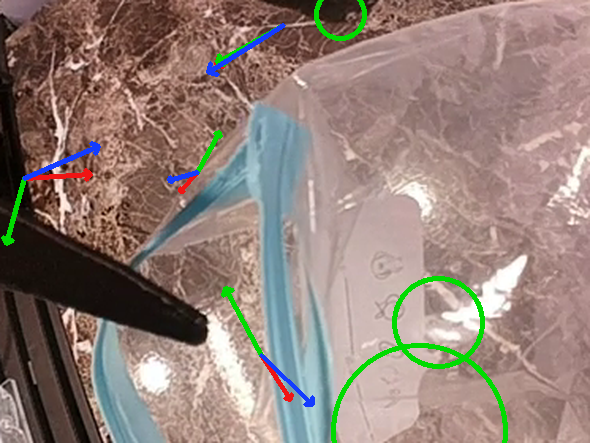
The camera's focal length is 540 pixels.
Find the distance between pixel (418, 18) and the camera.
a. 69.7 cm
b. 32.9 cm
b.

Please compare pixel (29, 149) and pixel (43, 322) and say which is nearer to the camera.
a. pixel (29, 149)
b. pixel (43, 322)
b.

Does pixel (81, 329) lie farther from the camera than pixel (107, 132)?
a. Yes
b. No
b.

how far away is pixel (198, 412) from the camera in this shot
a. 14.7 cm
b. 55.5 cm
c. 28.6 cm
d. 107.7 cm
c.

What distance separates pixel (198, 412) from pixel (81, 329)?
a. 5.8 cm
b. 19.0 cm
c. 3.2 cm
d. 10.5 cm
d.

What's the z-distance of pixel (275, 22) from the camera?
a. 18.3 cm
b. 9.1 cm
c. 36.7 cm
c.

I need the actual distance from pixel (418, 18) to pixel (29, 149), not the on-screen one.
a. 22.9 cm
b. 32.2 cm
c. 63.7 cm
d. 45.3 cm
b.

